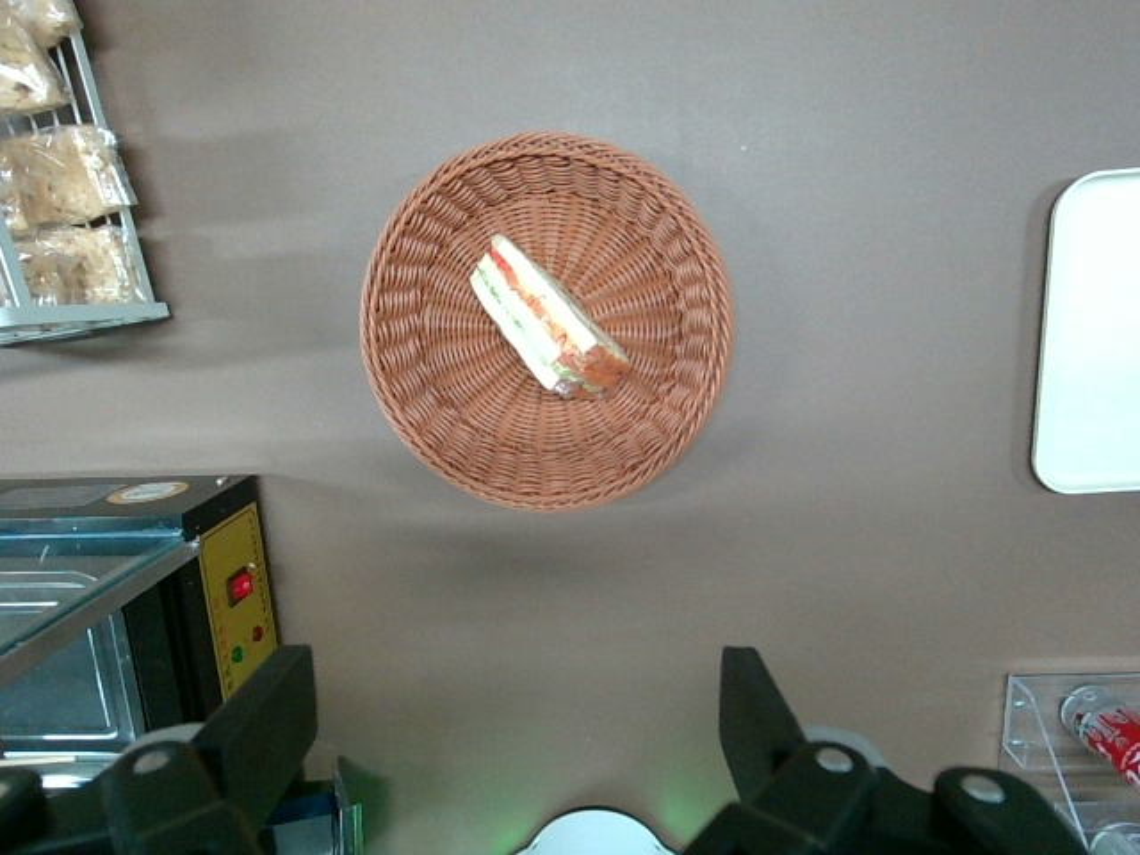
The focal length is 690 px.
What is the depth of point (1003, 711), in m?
0.654
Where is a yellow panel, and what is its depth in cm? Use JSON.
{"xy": [234, 597], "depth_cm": 59.5}
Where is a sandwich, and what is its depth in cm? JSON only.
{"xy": [549, 321], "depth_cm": 48.5}
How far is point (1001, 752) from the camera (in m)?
0.664
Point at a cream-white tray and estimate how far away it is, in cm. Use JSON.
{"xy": [1096, 341], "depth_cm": 57.4}
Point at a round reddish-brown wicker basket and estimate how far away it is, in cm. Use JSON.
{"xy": [447, 401], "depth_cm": 59.9}
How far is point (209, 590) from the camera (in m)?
0.561
